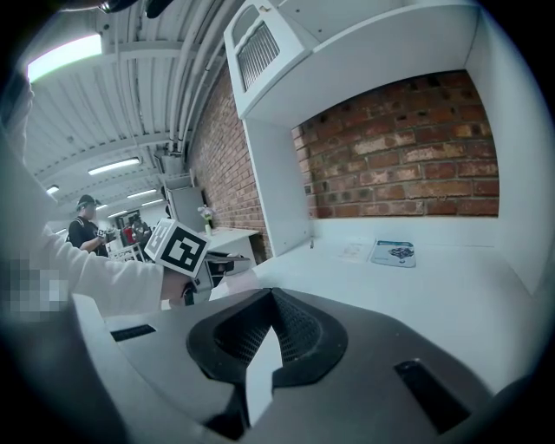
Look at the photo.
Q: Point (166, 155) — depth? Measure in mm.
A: About 2307 mm.
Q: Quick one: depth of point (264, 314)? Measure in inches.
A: Point (264, 314) sits about 3.6 in away.
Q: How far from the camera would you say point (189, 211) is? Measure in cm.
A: The camera is 194.6 cm from point (189, 211).
